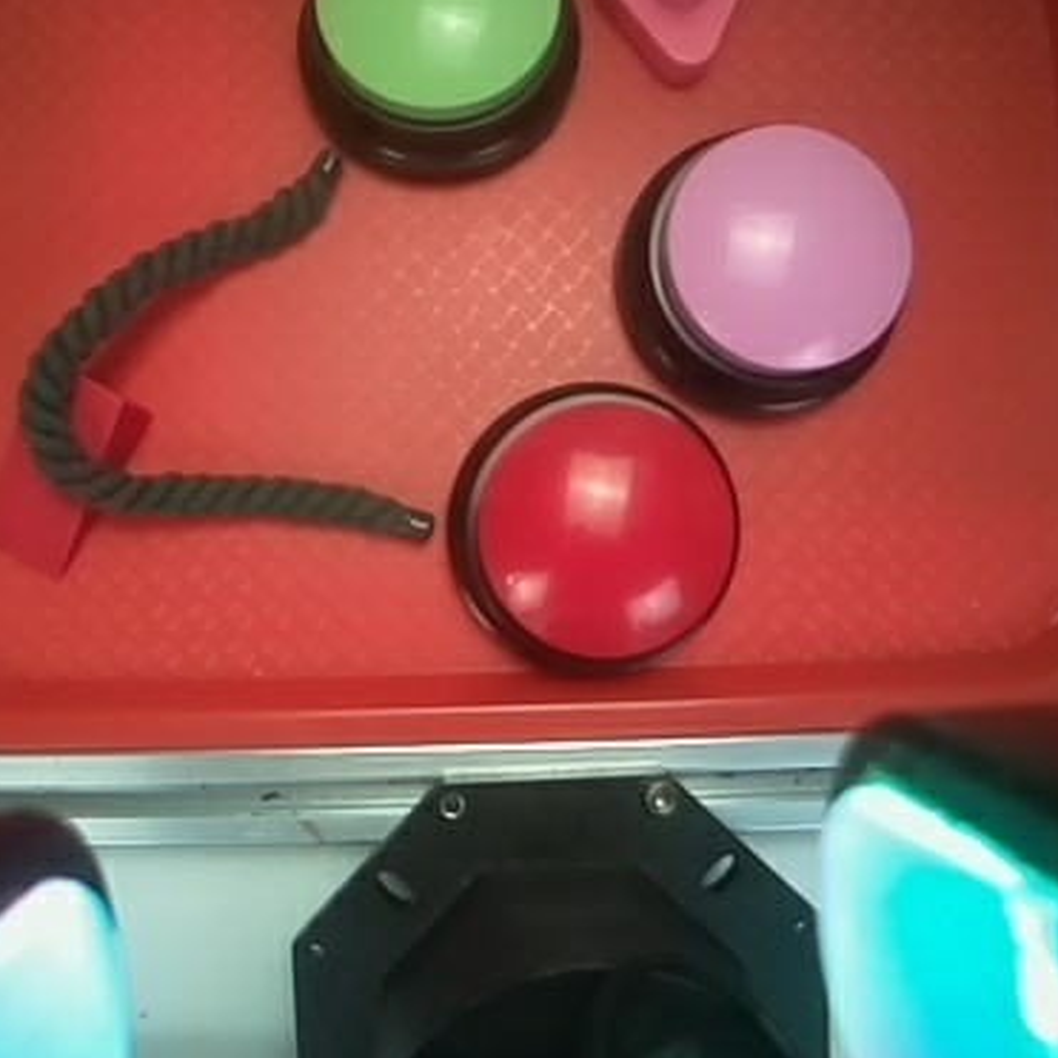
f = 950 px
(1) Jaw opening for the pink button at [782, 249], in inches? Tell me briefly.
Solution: My estimate is 3 inches.
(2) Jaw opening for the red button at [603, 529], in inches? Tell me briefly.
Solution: My estimate is 3 inches.
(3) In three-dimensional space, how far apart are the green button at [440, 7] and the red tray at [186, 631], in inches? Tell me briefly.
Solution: 8 inches or so.
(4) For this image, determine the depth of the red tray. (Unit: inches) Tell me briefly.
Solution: I'd estimate 11 inches.
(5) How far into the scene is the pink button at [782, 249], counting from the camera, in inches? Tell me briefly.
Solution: Roughly 10 inches.
